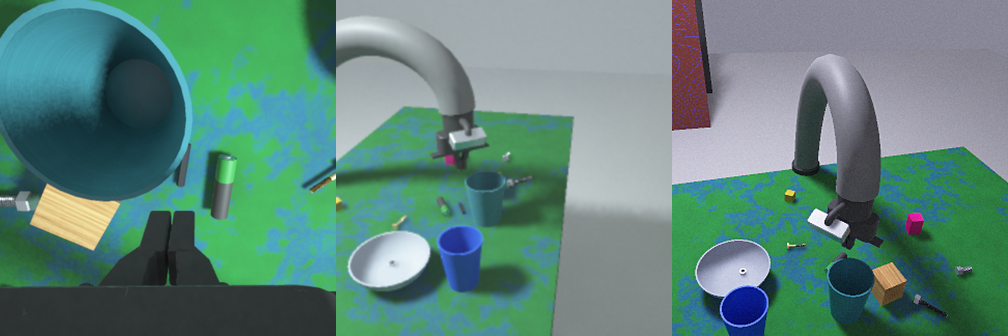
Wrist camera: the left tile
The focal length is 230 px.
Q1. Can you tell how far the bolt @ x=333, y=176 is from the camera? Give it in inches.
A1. 8.3 in

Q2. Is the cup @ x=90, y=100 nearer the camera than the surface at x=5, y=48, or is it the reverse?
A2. the surface at x=5, y=48

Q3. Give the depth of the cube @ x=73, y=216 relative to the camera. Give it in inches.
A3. 7.9 in

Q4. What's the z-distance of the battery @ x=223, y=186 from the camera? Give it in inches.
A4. 8.6 in

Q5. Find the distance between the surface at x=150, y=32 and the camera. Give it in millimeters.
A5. 98 mm

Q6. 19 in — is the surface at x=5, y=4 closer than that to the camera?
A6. yes

